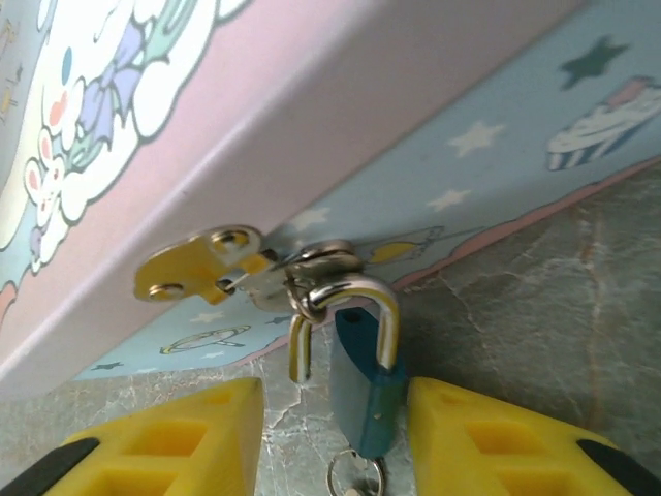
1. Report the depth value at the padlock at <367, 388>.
Somewhere near 3.4 inches.
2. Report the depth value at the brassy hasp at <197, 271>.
Somewhere near 2.2 inches.
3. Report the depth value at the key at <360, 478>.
Somewhere near 4.2 inches.
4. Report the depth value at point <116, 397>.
Somewhere near 8.1 inches.
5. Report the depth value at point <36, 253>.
Somewhere near 2.7 inches.
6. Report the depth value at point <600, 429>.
Somewhere near 3.0 inches.
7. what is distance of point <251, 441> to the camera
The depth is 3.3 inches.
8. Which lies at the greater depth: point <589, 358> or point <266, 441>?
Point <266, 441> is farther.
